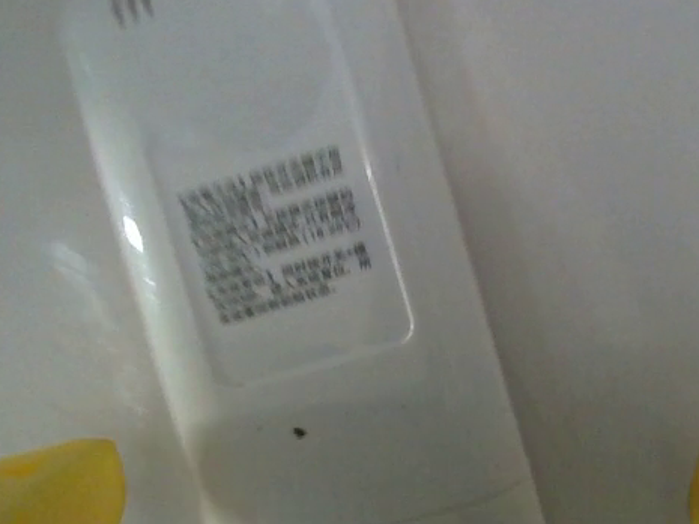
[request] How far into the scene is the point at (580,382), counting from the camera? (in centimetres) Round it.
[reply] The point at (580,382) sits about 10 centimetres away.
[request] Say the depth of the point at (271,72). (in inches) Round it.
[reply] Approximately 4 inches.
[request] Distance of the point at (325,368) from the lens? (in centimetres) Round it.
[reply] It's 9 centimetres away.
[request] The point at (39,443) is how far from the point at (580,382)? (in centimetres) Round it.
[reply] About 10 centimetres.
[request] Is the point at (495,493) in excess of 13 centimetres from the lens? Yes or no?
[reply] no
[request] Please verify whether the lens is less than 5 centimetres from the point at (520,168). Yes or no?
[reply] no
